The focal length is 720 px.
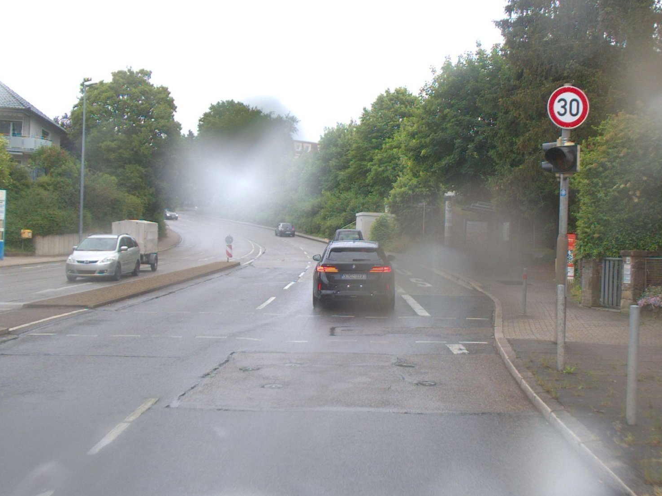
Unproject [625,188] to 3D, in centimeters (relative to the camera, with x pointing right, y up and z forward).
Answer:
(671, 130, 1628)

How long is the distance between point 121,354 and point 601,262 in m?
11.0

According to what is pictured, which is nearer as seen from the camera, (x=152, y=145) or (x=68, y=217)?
(x=68, y=217)

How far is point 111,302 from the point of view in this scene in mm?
17386

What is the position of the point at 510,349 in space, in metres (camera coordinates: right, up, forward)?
(2.54, -1.37, 10.13)

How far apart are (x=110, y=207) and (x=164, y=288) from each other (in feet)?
103

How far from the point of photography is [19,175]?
149 ft

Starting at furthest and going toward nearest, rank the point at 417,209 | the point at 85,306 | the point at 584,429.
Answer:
1. the point at 417,209
2. the point at 85,306
3. the point at 584,429

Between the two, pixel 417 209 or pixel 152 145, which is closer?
pixel 417 209

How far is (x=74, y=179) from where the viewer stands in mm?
47454

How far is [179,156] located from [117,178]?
611 cm

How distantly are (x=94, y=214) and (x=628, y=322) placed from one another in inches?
1624

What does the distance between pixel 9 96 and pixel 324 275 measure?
48.9m

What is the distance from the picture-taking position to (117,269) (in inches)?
1035

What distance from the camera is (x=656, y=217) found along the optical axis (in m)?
16.5

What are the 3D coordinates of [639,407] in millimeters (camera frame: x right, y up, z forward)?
(2395, -1177, 5540)

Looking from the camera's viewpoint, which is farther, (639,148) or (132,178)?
(132,178)

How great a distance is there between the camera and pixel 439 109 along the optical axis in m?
39.1

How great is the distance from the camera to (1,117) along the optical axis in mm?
54301

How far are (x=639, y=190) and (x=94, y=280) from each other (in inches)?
725

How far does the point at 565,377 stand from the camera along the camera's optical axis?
7.79 m

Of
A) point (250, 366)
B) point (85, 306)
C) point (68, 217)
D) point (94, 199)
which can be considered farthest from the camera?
point (94, 199)

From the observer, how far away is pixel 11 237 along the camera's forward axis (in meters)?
41.6
